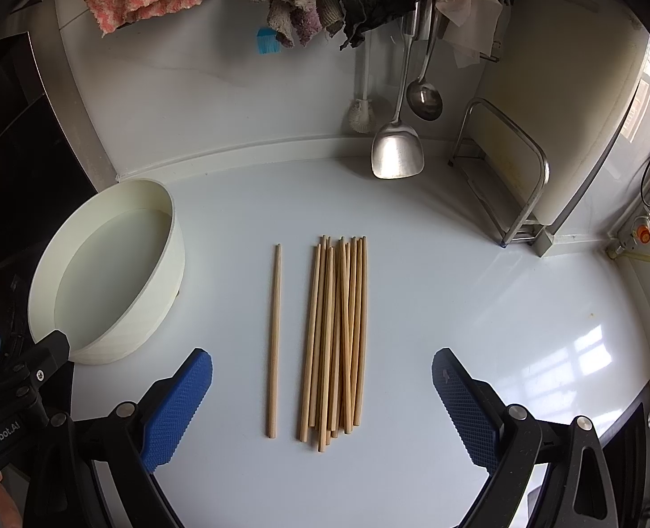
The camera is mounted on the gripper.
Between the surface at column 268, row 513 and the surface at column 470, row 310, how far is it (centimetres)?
33.0 cm
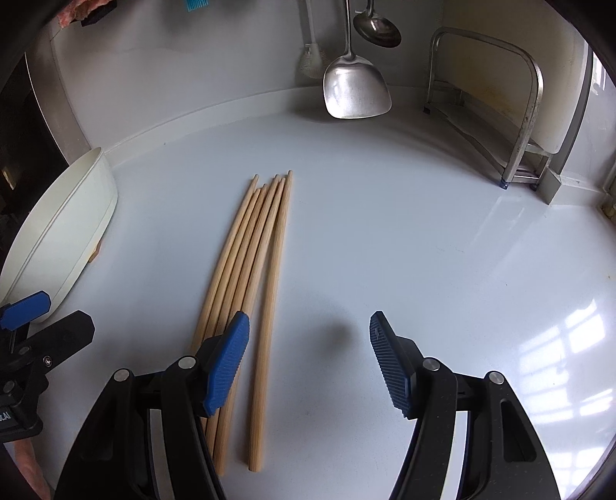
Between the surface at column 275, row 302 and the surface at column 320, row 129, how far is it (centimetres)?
24.3 cm
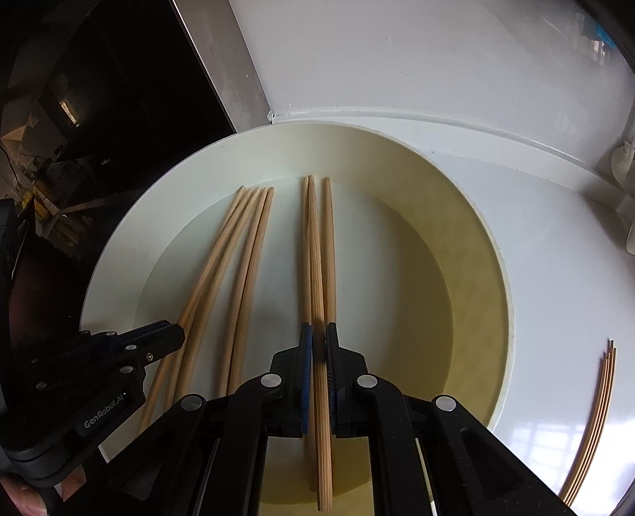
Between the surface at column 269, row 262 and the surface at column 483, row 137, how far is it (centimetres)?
26.1 cm
